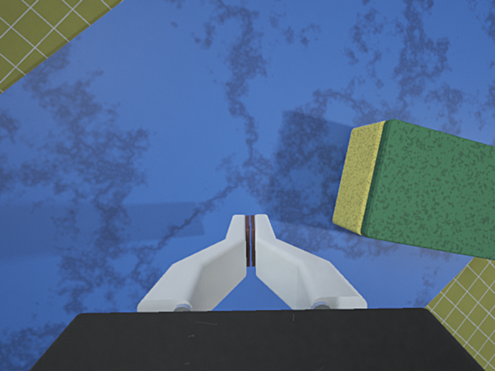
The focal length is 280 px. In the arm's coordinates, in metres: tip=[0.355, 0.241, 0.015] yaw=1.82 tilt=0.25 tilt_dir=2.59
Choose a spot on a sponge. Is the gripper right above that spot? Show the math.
Sponge: pixel (419, 188)
Going straight down, the gripper lands at: (242, 222)
Error right in the image ≈ 0.089 m
Error up in the image ≈ 0.021 m
Image right, in the arm's axes = (cos(yaw), sin(yaw)) = (cos(1.82), sin(1.82)) = (-0.247, 0.969)
Image up, in the arm's axes = (-sin(yaw), cos(yaw)) = (-0.969, -0.247)
Move = error right × image right + error up × image up = 0.089 × (-0.247, 0.969) + 0.021 × (-0.969, -0.247) = (-0.042, 0.081) m
New position = tip + move = (0.355, 0.241) + (-0.042, 0.081) = (0.313, 0.322) m
Length of the move = √((-0.042)² + 0.081²) = 0.091 m
Lined up (within 0.02 m)? 0.091 ≥ 0.02, so no
